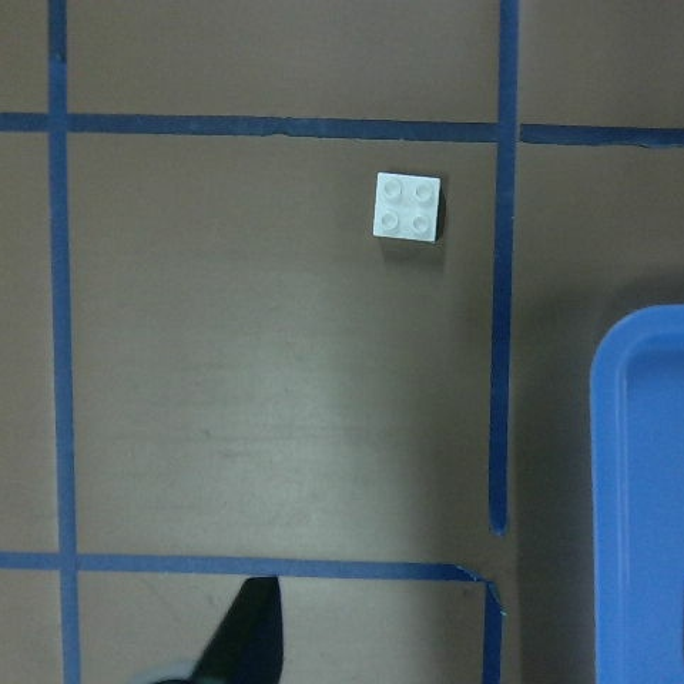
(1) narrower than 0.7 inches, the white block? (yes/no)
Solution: no
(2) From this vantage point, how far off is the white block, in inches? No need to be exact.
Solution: 13 inches
